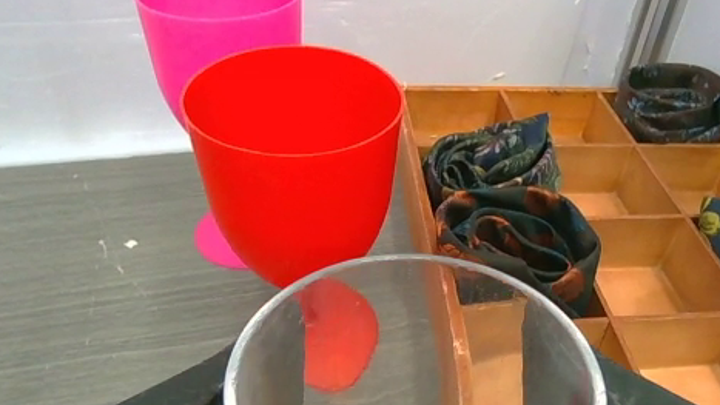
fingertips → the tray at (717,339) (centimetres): 25
